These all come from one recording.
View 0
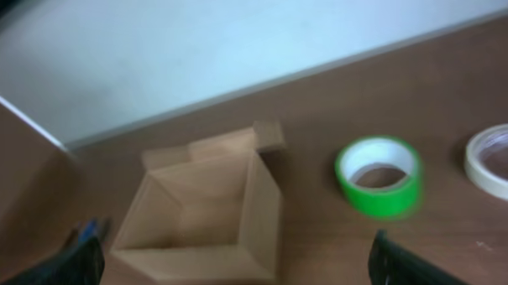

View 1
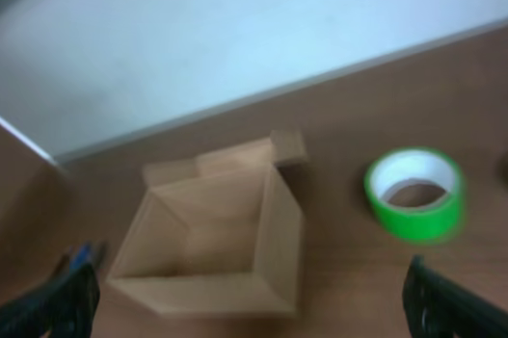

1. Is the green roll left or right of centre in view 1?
right
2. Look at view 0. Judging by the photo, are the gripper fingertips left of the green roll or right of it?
left
